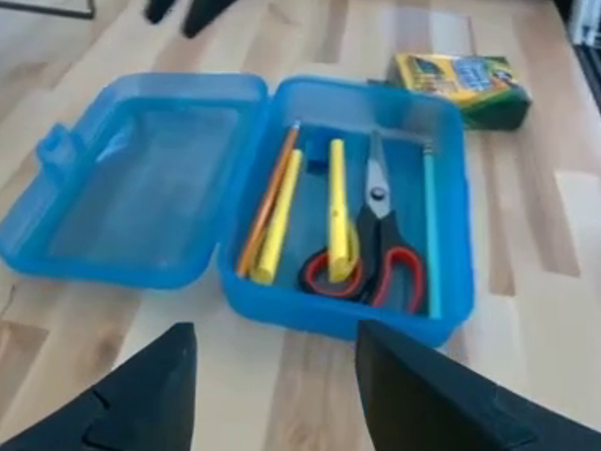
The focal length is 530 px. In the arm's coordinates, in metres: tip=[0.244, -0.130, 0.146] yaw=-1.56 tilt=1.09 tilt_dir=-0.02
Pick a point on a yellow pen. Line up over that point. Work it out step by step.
Yellow pen: pixel (265, 257)
Going straight down, the gripper lands: below the image
Error right in the image ≈ 0.022 m
Error up in the image ≈ 0.162 m
Image right, in the arm's axes = (cos(yaw), sin(yaw)) = (cos(-1.56), sin(-1.56)) = (0.011, -1.000)
Image up, in the arm's axes = (-sin(yaw), cos(yaw)) = (1.000, 0.011)
Move = error right · image right + error up · image up = 0.022 · (0.011, -1.000) + 0.162 · (1.000, 0.011) = (0.162, -0.020) m
Target = tip + move = (0.244, -0.130) + (0.162, -0.020) = (0.406, -0.150) m
Length of the move = √(0.162² + (-0.020)²) = 0.163 m
Lined up before the move (within 0.02 m)? 0.163 ≥ 0.02, so no
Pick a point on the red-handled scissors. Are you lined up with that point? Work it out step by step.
Red-handled scissors: pixel (388, 254)
Going straight down, the gripper lands: below the image
Error right in the image ≈ 0.101 m
Error up in the image ≈ 0.166 m
Image right, in the arm's axes = (cos(yaw), sin(yaw)) = (cos(-1.56), sin(-1.56)) = (0.011, -1.000)
Image up, in the arm's axes = (-sin(yaw), cos(yaw)) = (1.000, 0.011)
Move = error right · image right + error up · image up = 0.101 · (0.011, -1.000) + 0.166 · (1.000, 0.011) = (0.167, -0.099) m
Target = tip + move = (0.244, -0.130) + (0.167, -0.099) = (0.411, -0.229) m
Length of the move = √(0.167² + (-0.099)²) = 0.194 m
Lined up (within 0.02 m)? 0.194 ≥ 0.02, so no
